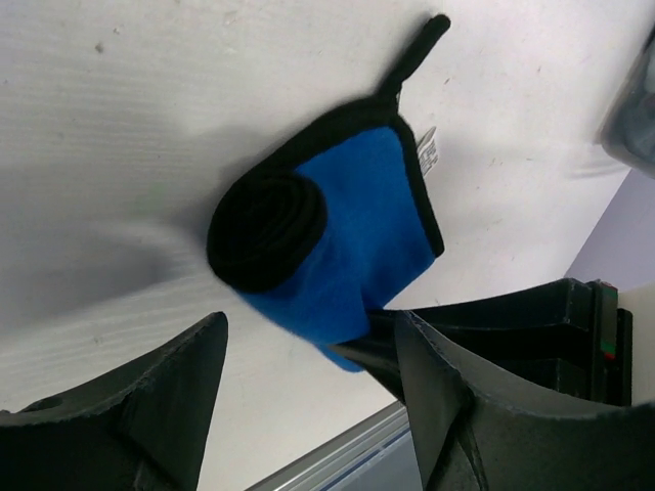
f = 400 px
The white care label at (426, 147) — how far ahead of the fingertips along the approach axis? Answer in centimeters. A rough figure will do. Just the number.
11
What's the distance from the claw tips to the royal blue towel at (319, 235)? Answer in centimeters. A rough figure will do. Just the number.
3
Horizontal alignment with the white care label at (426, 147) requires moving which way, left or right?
right
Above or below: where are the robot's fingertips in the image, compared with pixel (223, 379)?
above
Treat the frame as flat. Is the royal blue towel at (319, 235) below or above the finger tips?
above
